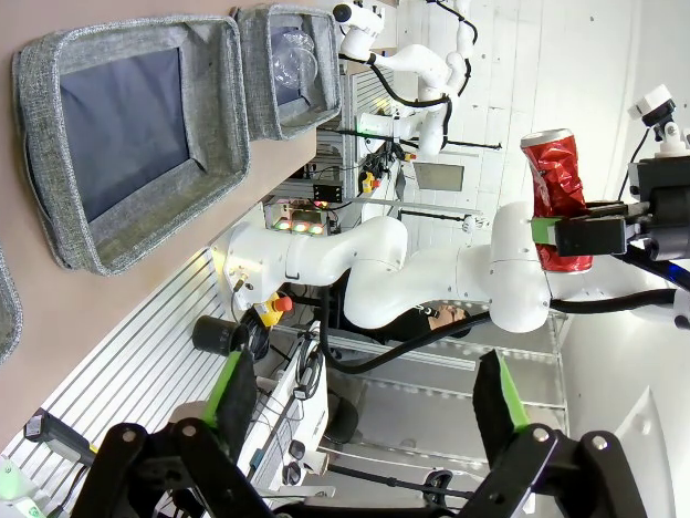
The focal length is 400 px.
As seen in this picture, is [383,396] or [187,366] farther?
[383,396]

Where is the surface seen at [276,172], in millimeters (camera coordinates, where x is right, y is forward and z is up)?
(-137, 790, 175)

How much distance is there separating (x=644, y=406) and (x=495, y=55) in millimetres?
2752

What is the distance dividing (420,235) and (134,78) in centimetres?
335.2

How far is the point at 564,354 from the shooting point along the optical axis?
11.693 ft

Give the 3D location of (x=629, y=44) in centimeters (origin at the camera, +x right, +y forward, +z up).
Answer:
(225.6, 226.7, 170.4)

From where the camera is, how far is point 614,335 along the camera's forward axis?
2544mm

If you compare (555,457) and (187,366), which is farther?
(187,366)

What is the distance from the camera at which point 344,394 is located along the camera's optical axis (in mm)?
3467

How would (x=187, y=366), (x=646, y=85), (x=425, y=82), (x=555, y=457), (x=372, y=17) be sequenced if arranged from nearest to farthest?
1. (x=555, y=457)
2. (x=187, y=366)
3. (x=372, y=17)
4. (x=425, y=82)
5. (x=646, y=85)

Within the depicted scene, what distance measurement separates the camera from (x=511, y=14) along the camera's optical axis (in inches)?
99.53

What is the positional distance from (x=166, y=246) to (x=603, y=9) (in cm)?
341.6

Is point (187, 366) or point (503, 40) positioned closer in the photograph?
point (187, 366)

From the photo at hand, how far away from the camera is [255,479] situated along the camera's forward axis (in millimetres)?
935

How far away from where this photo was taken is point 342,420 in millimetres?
3038

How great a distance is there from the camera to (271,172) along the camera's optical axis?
0.76m

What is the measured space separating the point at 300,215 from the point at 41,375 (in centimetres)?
247.2

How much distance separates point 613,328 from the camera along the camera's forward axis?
8.522 feet

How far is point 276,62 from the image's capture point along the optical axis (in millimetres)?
669

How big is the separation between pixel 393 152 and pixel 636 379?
219.7 centimetres

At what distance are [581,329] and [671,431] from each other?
1.84m

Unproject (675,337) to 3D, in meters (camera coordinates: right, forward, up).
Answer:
(1.880, 1.696, -0.440)

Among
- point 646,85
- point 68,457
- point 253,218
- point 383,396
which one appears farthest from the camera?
point 383,396
